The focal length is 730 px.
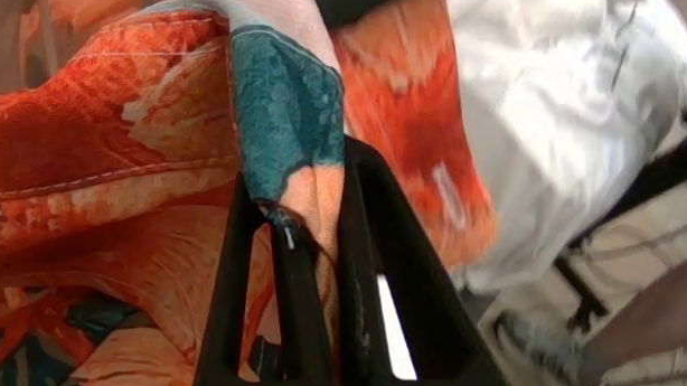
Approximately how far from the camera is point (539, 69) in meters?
1.067

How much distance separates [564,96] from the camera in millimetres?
1078

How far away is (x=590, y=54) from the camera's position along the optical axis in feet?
3.797

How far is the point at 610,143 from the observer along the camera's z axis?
112.9 centimetres

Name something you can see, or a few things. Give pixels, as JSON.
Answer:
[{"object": "shirt", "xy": [33, 152]}]
